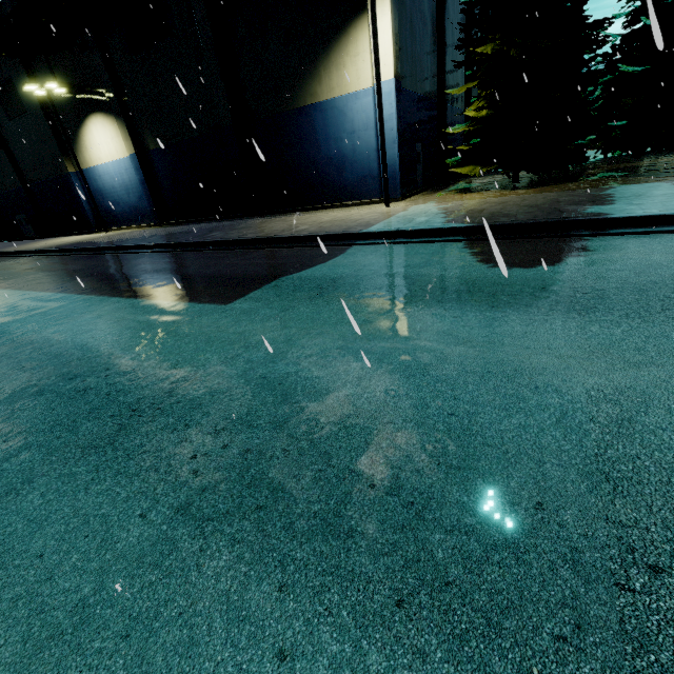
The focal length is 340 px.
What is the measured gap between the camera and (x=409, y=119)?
18734 millimetres

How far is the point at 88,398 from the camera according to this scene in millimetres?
3812

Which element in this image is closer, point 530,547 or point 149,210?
point 530,547

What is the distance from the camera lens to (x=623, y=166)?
16797 mm

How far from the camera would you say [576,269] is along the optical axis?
529 cm

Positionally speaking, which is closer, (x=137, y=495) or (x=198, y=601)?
(x=198, y=601)

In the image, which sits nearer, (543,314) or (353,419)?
(353,419)

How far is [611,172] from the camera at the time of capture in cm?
1552

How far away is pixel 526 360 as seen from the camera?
3.26 m

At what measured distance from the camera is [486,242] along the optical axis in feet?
24.9

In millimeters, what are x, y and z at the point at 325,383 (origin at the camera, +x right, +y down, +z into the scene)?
(-111, 472, 3395)

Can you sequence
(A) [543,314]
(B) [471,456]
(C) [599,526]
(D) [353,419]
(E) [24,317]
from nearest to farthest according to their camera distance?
(C) [599,526]
(B) [471,456]
(D) [353,419]
(A) [543,314]
(E) [24,317]

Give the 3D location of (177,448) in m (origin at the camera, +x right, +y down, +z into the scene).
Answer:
(-1.35, 0.94, 2.84)

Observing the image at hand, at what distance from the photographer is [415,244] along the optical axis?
8422mm

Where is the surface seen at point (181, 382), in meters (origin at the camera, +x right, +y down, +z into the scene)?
(-1.77, 0.52, 3.84)

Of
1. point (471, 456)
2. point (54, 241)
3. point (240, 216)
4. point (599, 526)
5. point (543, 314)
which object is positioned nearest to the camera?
point (599, 526)

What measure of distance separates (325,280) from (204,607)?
5598 millimetres

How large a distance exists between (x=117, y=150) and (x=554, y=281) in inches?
1283

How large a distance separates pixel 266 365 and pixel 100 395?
191 centimetres

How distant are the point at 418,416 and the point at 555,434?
959 mm

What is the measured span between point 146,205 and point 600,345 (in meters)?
31.3

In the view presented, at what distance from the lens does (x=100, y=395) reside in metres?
3.84

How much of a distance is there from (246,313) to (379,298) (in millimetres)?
2212
